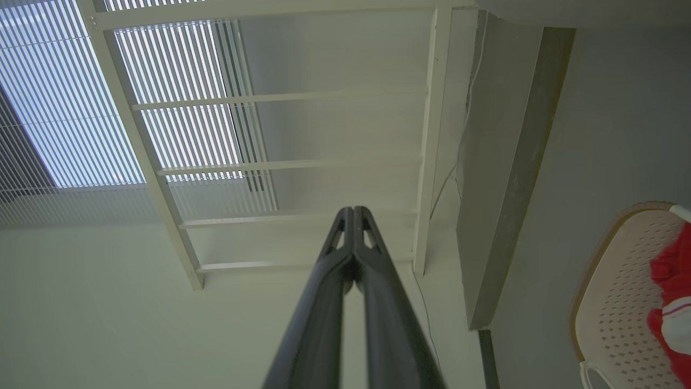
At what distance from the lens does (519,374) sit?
0.750 m

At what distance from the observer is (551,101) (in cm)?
55.2

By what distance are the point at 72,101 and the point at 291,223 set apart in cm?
93.4

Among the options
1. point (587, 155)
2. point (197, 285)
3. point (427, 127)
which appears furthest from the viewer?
point (197, 285)

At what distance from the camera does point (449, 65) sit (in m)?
0.811

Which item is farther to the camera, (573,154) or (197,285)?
(197,285)

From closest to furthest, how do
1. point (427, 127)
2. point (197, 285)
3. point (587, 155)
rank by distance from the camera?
point (587, 155) < point (427, 127) < point (197, 285)

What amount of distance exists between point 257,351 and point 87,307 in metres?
0.715

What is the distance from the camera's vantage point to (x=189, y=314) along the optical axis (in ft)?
3.166

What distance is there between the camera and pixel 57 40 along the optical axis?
32.31 inches

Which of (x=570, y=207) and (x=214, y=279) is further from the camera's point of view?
(x=214, y=279)

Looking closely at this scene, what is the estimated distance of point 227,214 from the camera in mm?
1109

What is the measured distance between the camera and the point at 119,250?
1.067m

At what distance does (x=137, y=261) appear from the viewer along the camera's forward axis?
3.435ft

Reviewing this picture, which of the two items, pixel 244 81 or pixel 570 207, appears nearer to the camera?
pixel 570 207

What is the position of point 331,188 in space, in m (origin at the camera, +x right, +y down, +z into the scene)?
(-0.050, -0.022, 1.052)

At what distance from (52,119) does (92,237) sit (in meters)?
0.496

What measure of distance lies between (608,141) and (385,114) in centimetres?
61.3

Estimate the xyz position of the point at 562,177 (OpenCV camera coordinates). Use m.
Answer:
(0.475, -0.037, 0.562)

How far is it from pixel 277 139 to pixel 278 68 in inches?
9.55

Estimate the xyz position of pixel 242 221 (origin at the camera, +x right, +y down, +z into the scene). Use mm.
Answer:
(-342, 92, 884)

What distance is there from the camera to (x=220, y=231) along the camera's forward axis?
103.8cm

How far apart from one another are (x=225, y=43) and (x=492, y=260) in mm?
999
